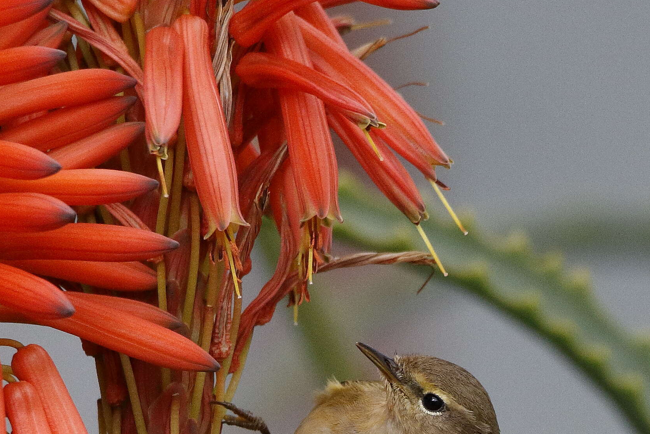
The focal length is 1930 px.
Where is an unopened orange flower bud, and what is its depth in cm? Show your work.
Position in the image: (207, 130)
Opposite edges: (189, 16), (224, 228)
Size in the image = sqrt((224 - 189)**2 + (228 - 16)**2) = 215 px
Physical size ~ 3.3 cm
Depth = focal length * physical size / size in the image = 1930 * 3.3 / 215 = 29.6 cm
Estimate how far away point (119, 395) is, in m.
0.31
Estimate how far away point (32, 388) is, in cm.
30.5
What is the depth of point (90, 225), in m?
0.29
